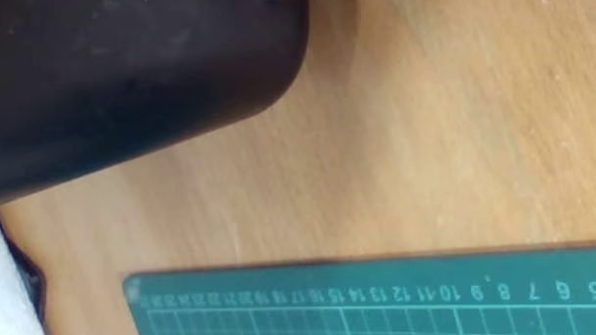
<question>Estimate the camera's range to the surface at x=380, y=264. Report lengths in cm. No need to be exact.</question>
<answer>36cm</answer>
<question>Is the surface at x=70, y=280 or is the surface at x=293, y=164 the farther one from the camera?</question>
<answer>the surface at x=70, y=280</answer>
<question>Can you estimate how far the surface at x=231, y=201 is from the surface at x=380, y=264 in cm? No need to be exact.</question>
<answer>10cm</answer>
<question>Using depth, how far is the surface at x=70, y=280 from the surface at x=518, y=296 in cm? No need to be exact.</question>
<answer>37cm</answer>
<question>What's the z-distance of the surface at x=382, y=88 from the camera in cm? No need to be exact.</question>
<answer>33cm</answer>
<question>which is deeper the surface at x=231, y=201 or the surface at x=518, y=296</question>
<answer>the surface at x=231, y=201</answer>
<question>From the camera, how far is the surface at x=263, y=40 in cm? No need to be exact.</question>
<answer>28cm</answer>
